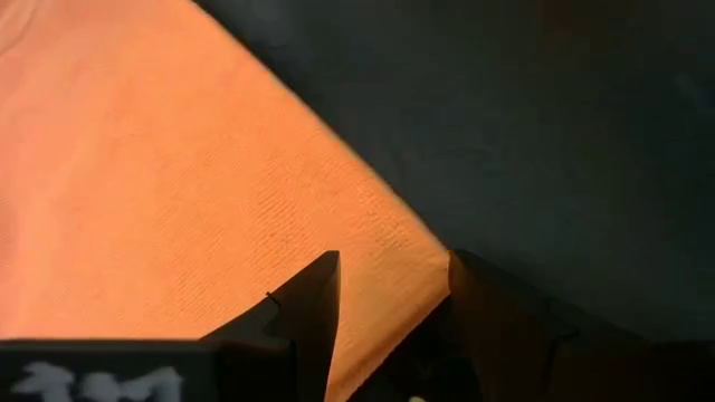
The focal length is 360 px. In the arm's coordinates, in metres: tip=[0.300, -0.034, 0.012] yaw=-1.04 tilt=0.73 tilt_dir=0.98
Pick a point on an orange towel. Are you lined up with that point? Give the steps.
Orange towel: at (184, 185)
Where the gripper would land if lowered straight down: (407, 269)
Gap right in the image ≈ -0.099 m
Gap up in the image ≈ 0.039 m
Image right, in the arm's axes = (cos(yaw), sin(yaw)) = (cos(-1.04), sin(-1.04)) = (0.506, -0.862)
Image up, in the arm's axes = (-sin(yaw), cos(yaw)) = (0.862, 0.506)
Move = gap right × image right + gap up × image up = -0.099 × (0.506, -0.862) + 0.039 × (0.862, 0.506) = (-0.016, 0.105) m
Target = tip + move = (0.300, -0.034) + (-0.016, 0.105) = (0.284, 0.071) m
Length of the move = √((-0.016)² + 0.105²) = 0.106 m
Lined up (within 0.02 m)? 0.106 ≥ 0.02, so no
